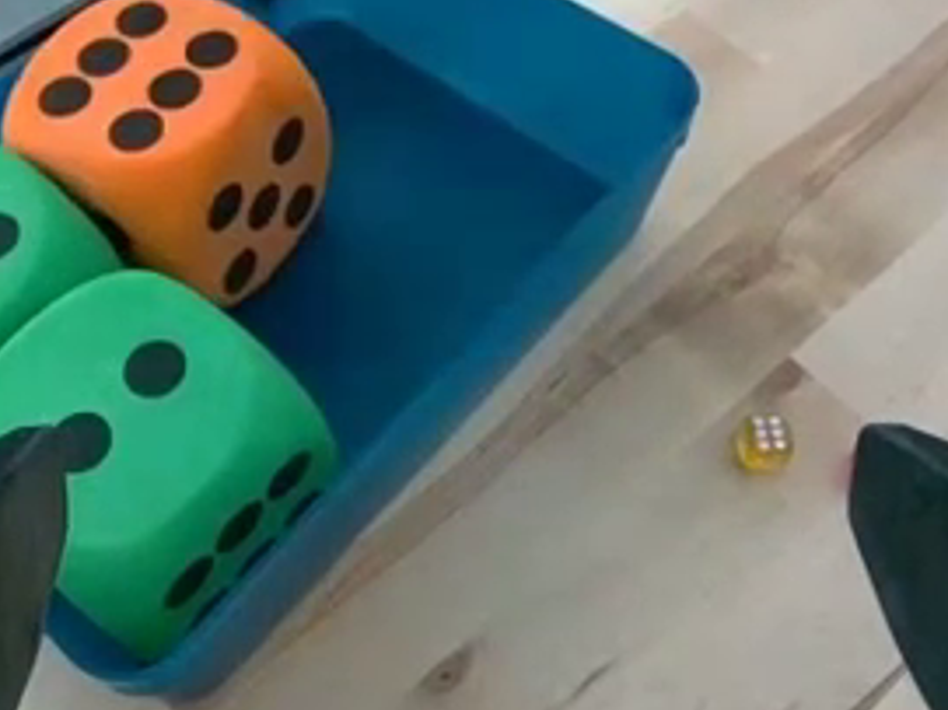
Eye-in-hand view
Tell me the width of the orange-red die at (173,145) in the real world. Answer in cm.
10.4 cm

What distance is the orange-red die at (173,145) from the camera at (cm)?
33.5 cm

